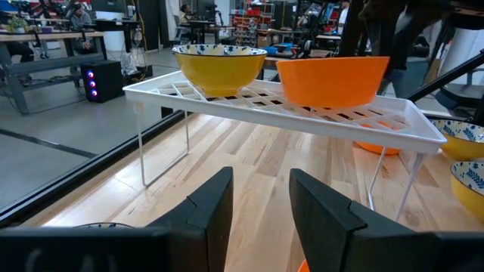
**Question:** Width across the patterned bowl seen at (221, 67), please. Give it in cm.
**Answer:** 9.9

**Question:** How far does the patterned bowl seen at (221, 67) lie from the point of view of this shot, in cm?
**Answer:** 27.8

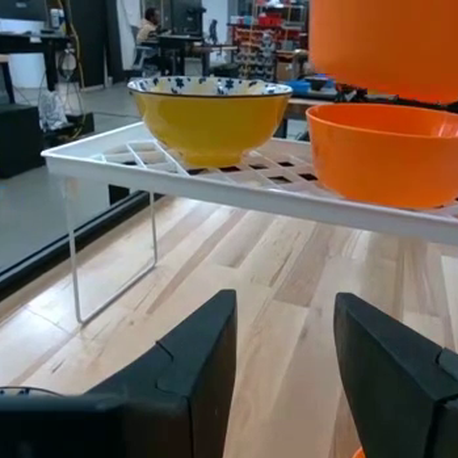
**Question:** How far does the plain orange bowl seen at (396, 152) lie from the point of view of this shot, in cm?
**Answer:** 23.5

